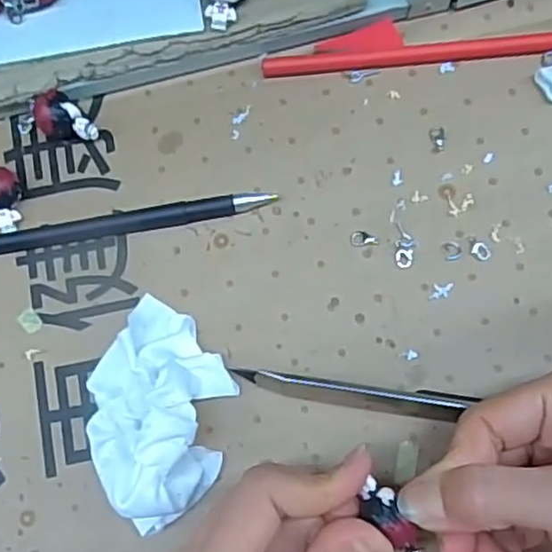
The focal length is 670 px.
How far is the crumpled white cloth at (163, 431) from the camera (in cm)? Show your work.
Opposite edges: (151, 295), (151, 534)
Real size ≈ 9.4 cm
Size in pixels = 534 - 295 = 239 px
Depth = focal length * real size / size in pixels = 670 * 9.4 / 239 = 26.4 cm
